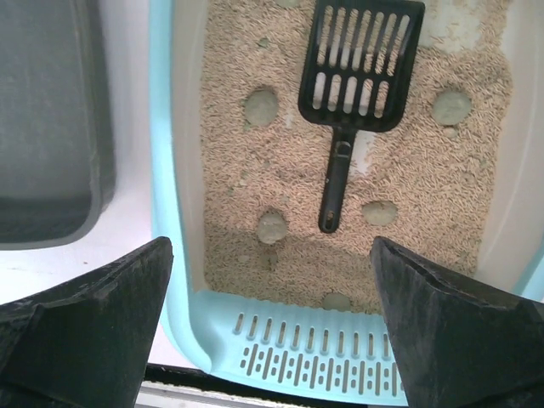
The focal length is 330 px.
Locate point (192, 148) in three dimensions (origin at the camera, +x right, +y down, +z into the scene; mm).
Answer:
(-82, -55, 329)

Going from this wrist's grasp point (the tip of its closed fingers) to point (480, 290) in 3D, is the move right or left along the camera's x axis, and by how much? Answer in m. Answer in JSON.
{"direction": "right", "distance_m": 0.057}

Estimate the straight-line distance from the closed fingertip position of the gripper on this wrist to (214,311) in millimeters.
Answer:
177

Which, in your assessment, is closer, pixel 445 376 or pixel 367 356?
pixel 445 376

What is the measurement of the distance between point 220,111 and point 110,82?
127 millimetres

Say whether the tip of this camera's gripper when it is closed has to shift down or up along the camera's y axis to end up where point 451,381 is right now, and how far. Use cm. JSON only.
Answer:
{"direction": "down", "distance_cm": 2.8}

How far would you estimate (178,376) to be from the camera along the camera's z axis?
43.7 cm

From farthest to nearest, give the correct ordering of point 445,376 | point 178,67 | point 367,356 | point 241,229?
point 241,229 → point 367,356 → point 178,67 → point 445,376

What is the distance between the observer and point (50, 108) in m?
0.369

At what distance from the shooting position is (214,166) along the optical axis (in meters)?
0.352

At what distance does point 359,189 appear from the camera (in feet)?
1.158

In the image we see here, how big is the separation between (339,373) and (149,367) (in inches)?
10.88

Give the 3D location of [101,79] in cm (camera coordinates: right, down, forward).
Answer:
(-17.6, -12.6, 33.4)

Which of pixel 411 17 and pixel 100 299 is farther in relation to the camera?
pixel 411 17

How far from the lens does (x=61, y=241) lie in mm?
340

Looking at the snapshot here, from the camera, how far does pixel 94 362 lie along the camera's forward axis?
83 millimetres

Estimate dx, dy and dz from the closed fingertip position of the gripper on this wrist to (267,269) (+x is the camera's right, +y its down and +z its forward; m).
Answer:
(-0.006, 0.058, 0.226)

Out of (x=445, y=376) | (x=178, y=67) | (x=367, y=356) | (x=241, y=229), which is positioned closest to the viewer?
(x=445, y=376)

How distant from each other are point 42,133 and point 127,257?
1.140 feet

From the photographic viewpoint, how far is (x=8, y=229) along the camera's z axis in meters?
0.375

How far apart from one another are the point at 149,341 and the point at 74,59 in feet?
1.162

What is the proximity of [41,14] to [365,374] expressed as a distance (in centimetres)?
48.3

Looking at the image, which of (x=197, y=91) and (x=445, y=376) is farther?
(x=197, y=91)

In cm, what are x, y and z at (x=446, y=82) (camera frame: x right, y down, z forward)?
(16.6, -11.7, 31.7)

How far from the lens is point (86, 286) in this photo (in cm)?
9.1

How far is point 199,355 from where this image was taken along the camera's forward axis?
11.45 inches

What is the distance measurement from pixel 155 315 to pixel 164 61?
0.147 meters
